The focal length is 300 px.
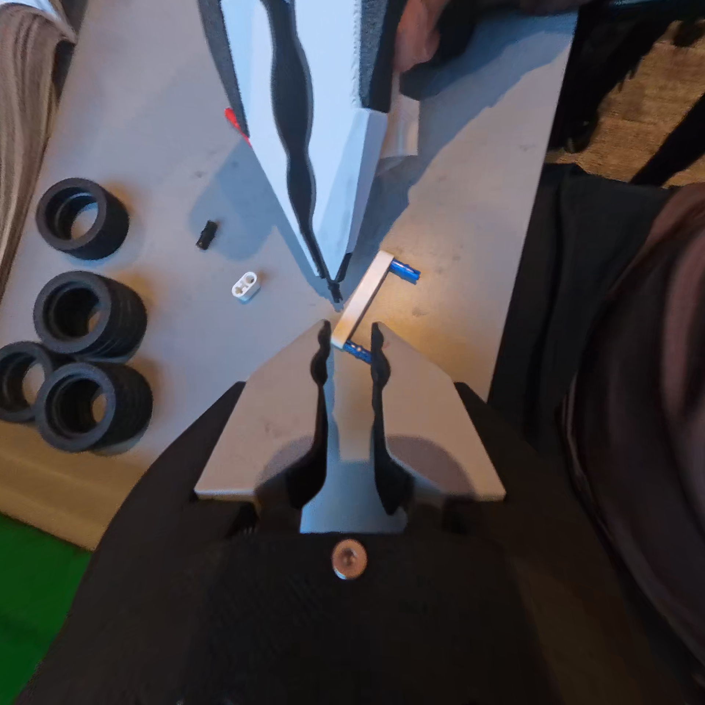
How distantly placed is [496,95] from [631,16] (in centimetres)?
9.8

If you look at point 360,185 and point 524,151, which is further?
point 524,151

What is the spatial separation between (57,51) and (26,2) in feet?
0.069

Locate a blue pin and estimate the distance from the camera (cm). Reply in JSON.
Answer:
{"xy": [404, 270], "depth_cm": 15.1}

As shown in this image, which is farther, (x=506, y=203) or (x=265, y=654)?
(x=506, y=203)

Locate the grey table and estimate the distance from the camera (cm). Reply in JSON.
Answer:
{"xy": [153, 114], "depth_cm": 17.9}

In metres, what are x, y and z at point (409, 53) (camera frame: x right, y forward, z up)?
(0.020, 0.103, 0.104)

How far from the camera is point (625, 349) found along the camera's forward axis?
0.620 feet

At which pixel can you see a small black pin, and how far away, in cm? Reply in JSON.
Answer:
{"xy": [335, 292], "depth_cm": 14.8}

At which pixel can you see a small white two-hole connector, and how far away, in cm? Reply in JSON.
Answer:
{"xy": [246, 287], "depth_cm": 15.6}

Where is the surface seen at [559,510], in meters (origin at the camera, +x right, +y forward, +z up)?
(0.042, 0.060, -0.032)

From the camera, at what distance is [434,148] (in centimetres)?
16.3

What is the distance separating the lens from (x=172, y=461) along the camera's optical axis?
7.0 cm

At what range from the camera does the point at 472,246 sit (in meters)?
0.156

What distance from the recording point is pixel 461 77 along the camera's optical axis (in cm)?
16.5

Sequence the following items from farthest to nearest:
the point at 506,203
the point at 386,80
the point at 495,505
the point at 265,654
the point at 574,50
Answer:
the point at 574,50, the point at 506,203, the point at 386,80, the point at 495,505, the point at 265,654

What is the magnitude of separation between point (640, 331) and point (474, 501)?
0.650 ft

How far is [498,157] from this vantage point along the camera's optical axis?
0.159m

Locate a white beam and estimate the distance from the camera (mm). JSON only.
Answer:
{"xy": [362, 301], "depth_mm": 152}

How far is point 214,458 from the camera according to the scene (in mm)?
71

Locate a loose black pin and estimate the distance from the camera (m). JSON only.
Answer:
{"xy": [206, 235], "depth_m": 0.163}

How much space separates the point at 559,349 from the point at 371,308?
16.6 centimetres

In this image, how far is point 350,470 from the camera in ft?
0.489
